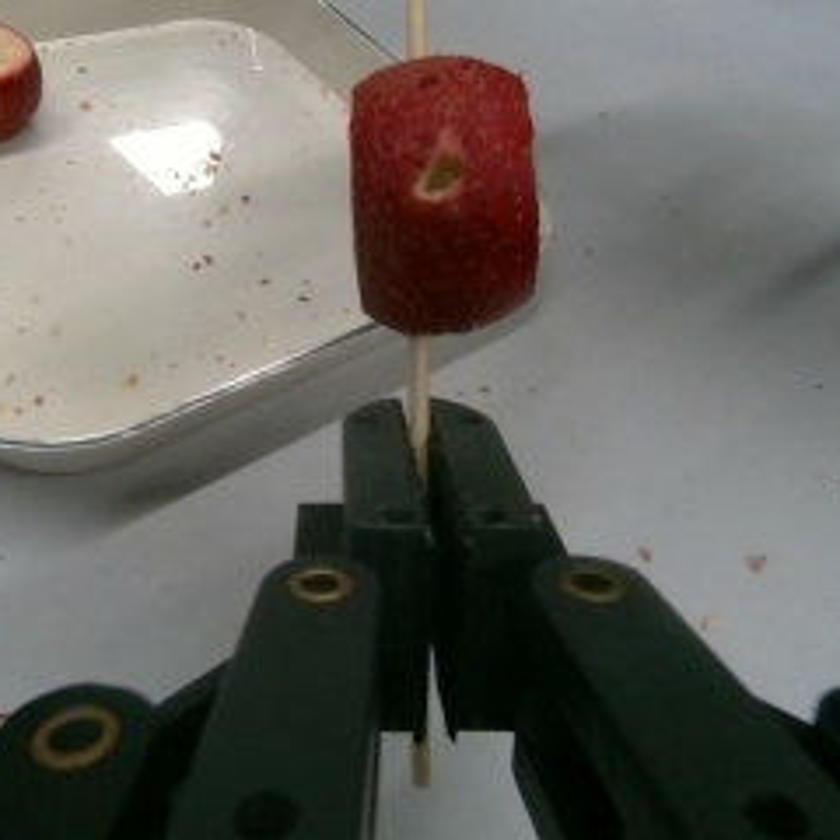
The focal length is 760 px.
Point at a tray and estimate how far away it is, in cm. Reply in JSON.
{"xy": [92, 271], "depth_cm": 16.3}
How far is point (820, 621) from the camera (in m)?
0.149
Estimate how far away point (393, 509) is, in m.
0.079
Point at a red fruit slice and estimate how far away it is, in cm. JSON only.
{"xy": [442, 124], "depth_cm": 7.4}
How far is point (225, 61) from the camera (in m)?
0.225
